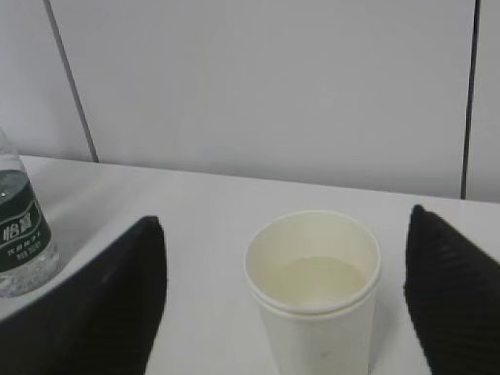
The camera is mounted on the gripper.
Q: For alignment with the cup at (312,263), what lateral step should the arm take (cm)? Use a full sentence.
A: The TCP must translate sideways to align with the cup at (312,263), by 1.9 centimeters to the right.
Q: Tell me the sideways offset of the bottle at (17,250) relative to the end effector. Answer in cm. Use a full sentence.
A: I need to move sideways to line up with the bottle at (17,250), and the move is 19.8 centimeters to the left.
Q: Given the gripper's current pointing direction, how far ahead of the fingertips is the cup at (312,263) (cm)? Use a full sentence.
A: Looking down the gripper's axis, the fingertips are behind the cup at (312,263) by 13.8 centimeters.
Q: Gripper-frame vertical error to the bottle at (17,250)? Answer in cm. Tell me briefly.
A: Shift 15.0 centimeters down.
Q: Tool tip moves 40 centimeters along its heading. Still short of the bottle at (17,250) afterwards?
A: Nope.
